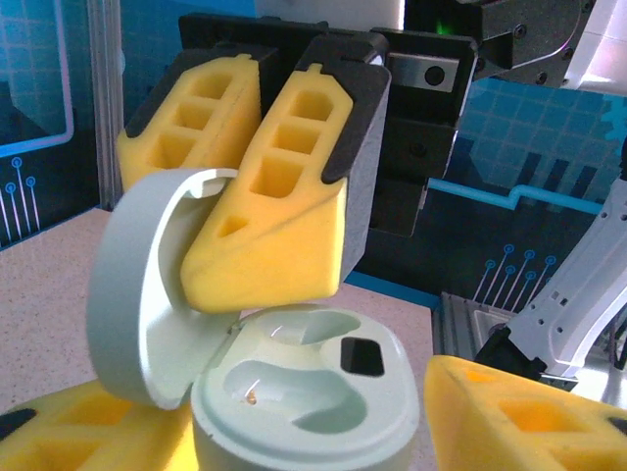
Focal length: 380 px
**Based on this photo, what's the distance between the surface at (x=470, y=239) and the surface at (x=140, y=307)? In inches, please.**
approximately 27.8 inches

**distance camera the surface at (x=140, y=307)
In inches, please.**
approximately 2.1 inches

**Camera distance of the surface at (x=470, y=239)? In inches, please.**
approximately 27.1 inches

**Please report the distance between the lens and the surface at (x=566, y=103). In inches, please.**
approximately 22.6 inches

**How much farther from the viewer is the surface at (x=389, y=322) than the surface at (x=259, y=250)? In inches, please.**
approximately 22.0 inches

